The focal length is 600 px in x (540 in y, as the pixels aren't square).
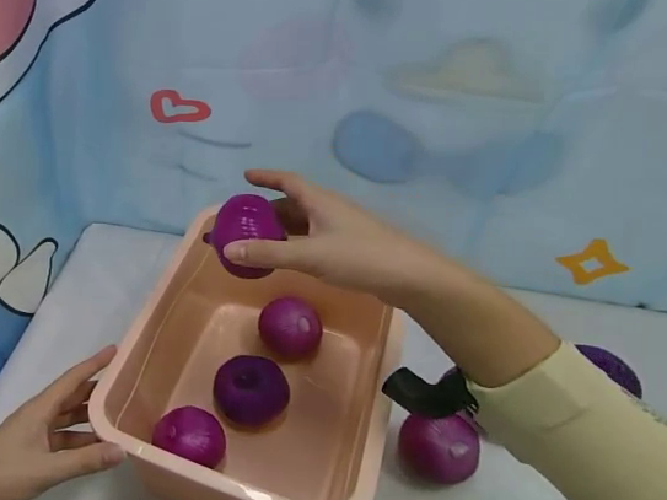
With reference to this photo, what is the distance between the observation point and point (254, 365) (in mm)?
662

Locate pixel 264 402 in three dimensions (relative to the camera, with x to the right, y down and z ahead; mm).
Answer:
(-71, 174, 654)

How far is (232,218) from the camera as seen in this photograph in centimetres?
48.2

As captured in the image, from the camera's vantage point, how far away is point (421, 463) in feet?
2.167

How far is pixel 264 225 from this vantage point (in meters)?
0.479

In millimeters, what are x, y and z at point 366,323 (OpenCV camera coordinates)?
(37, 103, 849)

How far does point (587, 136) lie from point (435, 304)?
12.97 inches

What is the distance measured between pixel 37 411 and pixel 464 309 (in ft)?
1.110

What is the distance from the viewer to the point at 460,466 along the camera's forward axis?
661 millimetres

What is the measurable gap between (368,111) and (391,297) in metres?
0.305

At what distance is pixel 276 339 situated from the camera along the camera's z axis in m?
0.701

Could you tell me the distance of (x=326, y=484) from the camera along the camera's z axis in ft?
2.174

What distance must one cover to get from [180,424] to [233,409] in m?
0.060

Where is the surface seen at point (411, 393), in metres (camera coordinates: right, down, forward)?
(0.050, 0.111, 0.484)

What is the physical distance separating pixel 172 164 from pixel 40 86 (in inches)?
8.09

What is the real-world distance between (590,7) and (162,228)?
0.584 metres

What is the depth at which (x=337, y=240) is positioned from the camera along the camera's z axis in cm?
44.3

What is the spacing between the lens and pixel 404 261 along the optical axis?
420mm
